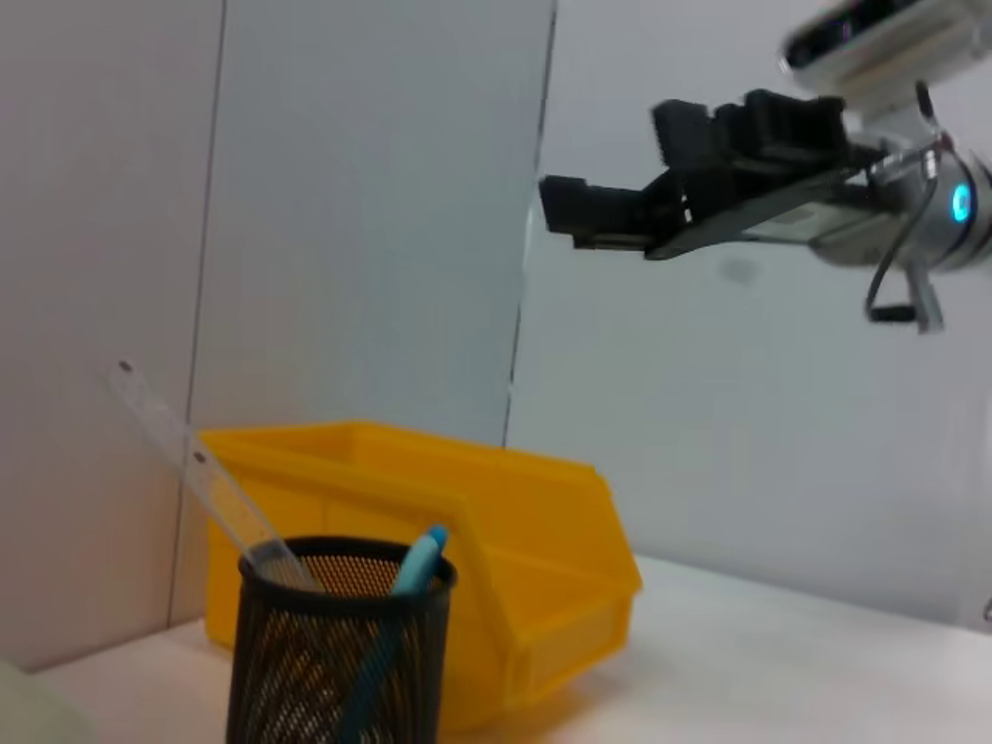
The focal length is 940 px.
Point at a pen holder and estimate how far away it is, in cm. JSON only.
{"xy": [352, 654], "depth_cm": 32.7}
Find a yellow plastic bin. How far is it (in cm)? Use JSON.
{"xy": [538, 551], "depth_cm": 55.8}
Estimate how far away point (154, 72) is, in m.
0.502
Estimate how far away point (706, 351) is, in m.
0.826
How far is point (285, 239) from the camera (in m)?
0.606
